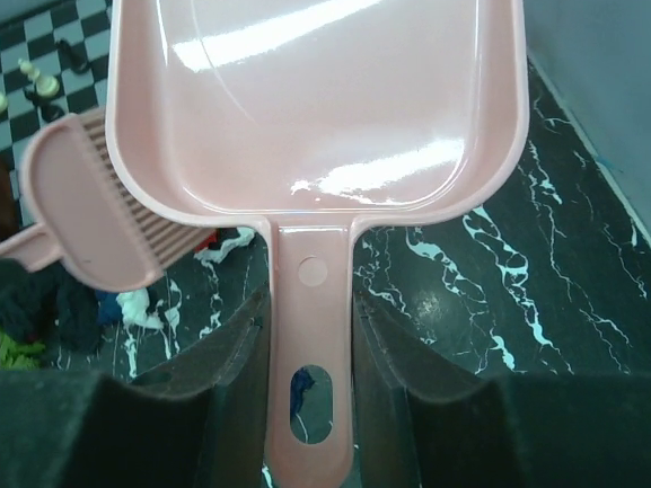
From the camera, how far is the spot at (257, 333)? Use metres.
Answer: That's 0.102m.
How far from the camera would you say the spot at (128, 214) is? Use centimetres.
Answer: I'd say 29.4cm.
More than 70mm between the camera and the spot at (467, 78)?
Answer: yes
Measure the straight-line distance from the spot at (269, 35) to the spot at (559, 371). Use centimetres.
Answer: It's about 34.1cm.
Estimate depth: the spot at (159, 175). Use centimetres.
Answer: Around 15.6cm.
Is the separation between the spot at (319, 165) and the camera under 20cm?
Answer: yes
